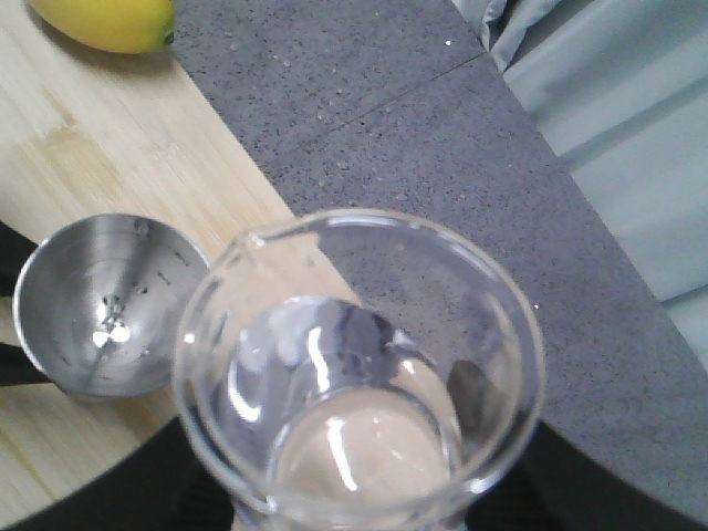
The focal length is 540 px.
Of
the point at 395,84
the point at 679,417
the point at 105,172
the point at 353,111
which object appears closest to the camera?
the point at 105,172

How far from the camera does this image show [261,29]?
403 mm

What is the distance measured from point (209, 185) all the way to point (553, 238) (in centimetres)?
33.3

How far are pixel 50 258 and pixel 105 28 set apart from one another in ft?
0.619

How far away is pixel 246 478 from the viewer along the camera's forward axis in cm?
7.7

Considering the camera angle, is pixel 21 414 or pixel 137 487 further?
pixel 21 414

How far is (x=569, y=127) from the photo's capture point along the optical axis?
21.97 inches

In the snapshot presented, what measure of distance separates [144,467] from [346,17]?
17.61 inches

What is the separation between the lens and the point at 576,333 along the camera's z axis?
18.81 inches

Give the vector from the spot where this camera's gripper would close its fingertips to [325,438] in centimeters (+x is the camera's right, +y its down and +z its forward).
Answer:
(-0.7, 0.3, -1.4)

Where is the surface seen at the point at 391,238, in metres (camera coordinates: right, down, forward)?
(0.008, -0.004, 0.130)

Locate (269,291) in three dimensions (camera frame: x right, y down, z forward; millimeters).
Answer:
(-20, 8, 123)

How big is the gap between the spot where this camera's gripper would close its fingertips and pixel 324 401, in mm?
11

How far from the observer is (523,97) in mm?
555

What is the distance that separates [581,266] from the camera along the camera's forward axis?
0.517m

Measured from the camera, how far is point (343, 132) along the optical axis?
411mm

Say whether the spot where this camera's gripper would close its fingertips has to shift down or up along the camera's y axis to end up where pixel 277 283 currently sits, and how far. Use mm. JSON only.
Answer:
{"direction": "up", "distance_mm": 25}

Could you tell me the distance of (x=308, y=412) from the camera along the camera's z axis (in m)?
0.107

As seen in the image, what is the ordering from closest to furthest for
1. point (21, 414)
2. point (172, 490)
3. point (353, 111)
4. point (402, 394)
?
point (172, 490), point (402, 394), point (21, 414), point (353, 111)

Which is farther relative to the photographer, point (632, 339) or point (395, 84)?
point (632, 339)

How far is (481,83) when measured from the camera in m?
0.533

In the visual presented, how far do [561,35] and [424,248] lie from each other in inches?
17.56

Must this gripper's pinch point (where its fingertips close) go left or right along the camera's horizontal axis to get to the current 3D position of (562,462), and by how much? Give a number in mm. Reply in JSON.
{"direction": "right", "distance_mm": 28}

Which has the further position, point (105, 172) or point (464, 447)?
point (105, 172)

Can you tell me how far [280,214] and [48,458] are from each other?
171 mm

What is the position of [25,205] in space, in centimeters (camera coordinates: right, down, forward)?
(-15.8, -2.3, 26.0)

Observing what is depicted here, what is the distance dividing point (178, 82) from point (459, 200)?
0.786ft
